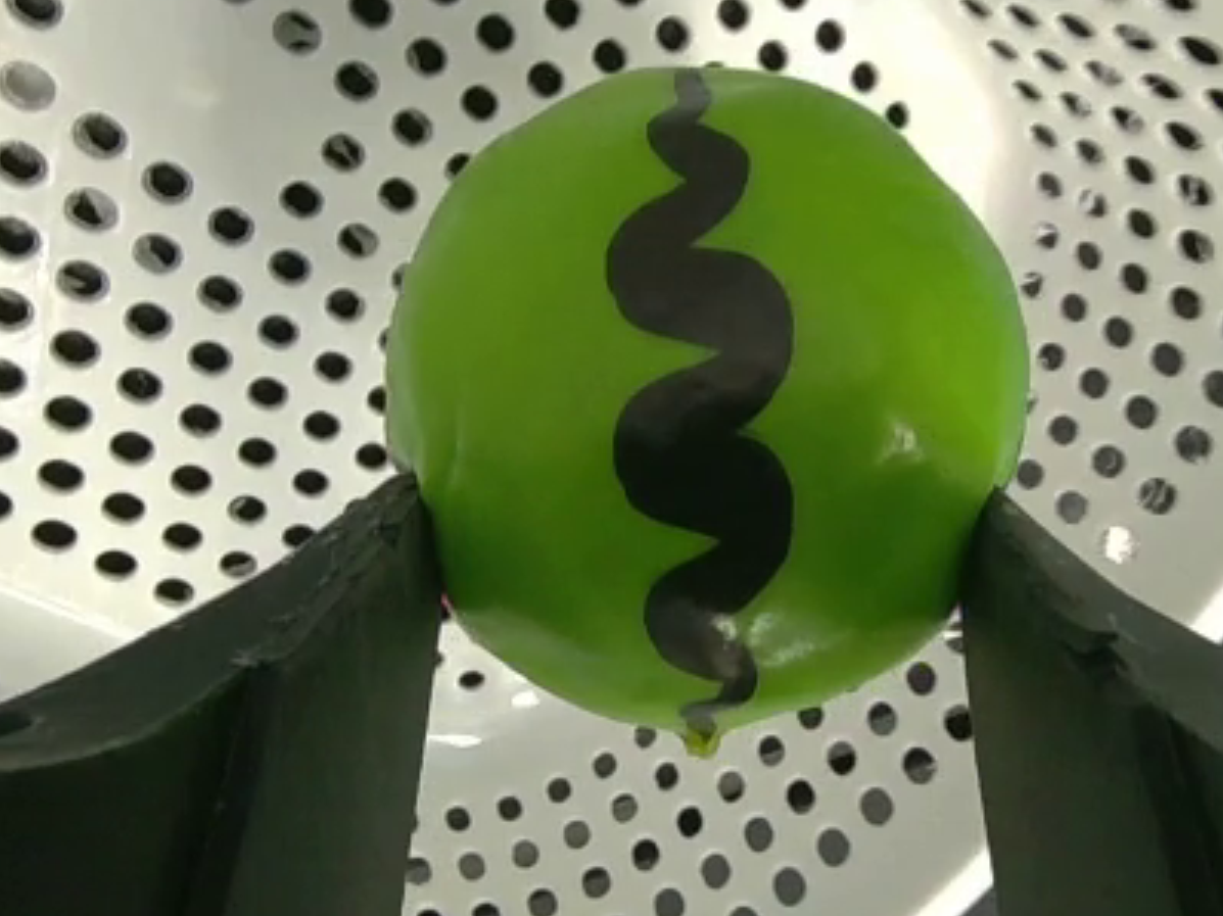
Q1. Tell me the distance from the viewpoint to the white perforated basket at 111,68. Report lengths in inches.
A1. I'd estimate 7.1 inches.

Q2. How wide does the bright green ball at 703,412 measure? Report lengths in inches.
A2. About 2.7 inches.

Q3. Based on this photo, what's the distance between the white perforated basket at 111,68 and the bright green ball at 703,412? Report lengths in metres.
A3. Roughly 0.121 metres.

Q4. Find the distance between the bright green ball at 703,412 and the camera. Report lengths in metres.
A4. 0.120 metres, roughly.

